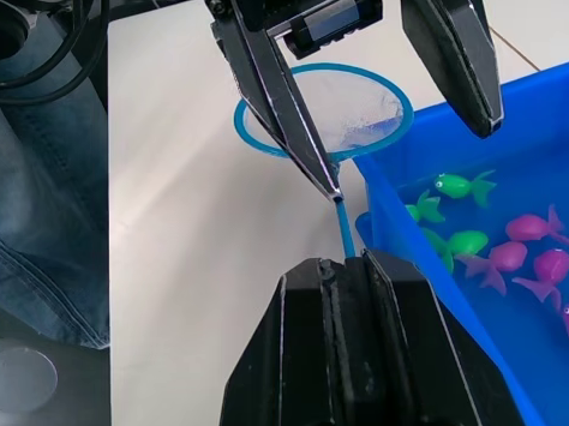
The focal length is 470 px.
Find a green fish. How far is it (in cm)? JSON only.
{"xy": [453, 185], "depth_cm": 30.5}
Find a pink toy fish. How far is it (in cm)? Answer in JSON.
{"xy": [505, 257], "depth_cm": 26.4}
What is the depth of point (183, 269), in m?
0.32
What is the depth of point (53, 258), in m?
0.73
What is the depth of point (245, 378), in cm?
6.4
